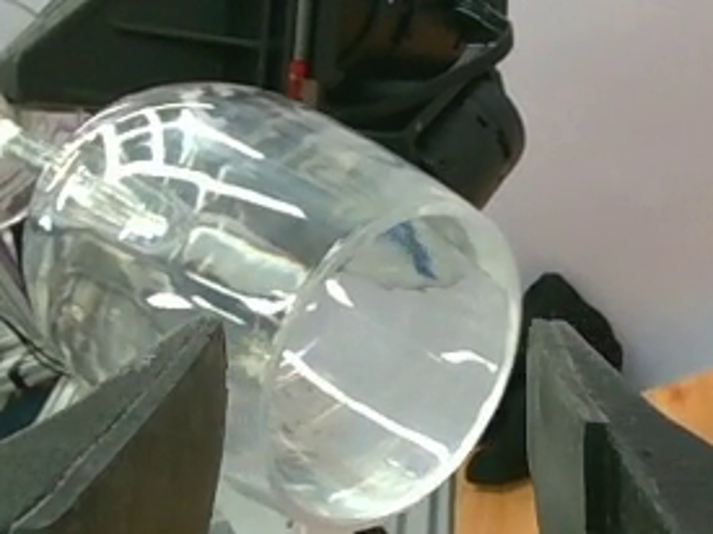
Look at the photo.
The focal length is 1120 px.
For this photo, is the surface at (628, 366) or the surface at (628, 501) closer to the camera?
The surface at (628, 501).

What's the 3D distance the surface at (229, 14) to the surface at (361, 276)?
Approx. 17.8 centimeters.

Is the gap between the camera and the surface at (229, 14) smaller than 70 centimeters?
Yep.

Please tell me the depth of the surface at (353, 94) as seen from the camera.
Approx. 43.5 centimeters.

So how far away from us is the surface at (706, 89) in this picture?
Approx. 88.3 centimeters.

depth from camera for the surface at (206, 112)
Approx. 22.1 centimeters.

